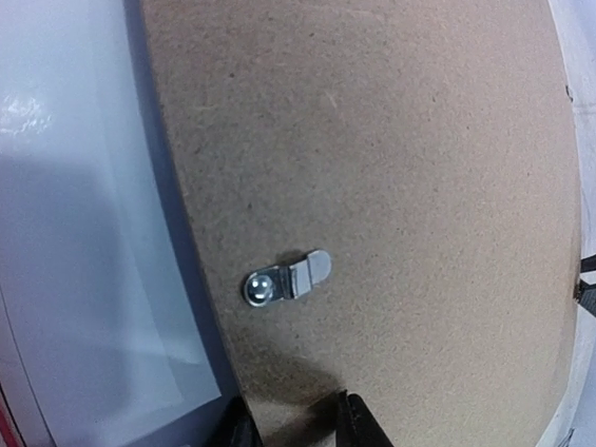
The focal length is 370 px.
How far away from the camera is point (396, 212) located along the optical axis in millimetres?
109

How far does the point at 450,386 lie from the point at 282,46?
14.1 centimetres

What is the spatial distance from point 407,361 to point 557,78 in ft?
0.84

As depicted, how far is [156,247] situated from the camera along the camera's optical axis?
0.07 meters

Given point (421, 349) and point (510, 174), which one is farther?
point (510, 174)

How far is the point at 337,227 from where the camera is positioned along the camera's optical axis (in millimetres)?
95

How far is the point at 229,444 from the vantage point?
0.07 metres

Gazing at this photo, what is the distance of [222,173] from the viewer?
0.250 ft

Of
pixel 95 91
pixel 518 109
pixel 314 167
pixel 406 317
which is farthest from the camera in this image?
pixel 518 109

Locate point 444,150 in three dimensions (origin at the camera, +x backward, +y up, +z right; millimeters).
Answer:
(-124, 26, 52)

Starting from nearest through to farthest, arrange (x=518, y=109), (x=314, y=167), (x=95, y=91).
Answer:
(x=95, y=91) → (x=314, y=167) → (x=518, y=109)

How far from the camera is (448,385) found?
0.446ft

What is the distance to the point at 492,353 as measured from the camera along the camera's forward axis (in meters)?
0.16

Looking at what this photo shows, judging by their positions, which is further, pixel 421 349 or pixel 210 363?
pixel 421 349

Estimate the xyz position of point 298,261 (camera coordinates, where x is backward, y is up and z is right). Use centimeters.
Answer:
(-8.8, -0.9, 0.0)

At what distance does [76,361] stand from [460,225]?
13.0 centimetres

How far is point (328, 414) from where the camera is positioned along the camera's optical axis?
0.315 feet

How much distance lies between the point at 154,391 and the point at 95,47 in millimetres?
73

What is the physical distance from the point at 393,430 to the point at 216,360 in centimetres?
7.7

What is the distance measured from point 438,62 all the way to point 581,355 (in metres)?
0.59

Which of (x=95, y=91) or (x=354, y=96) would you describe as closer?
(x=95, y=91)

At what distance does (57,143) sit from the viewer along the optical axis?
59 mm

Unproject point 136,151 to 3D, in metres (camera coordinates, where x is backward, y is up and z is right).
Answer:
(-0.068, 0.014, -0.032)
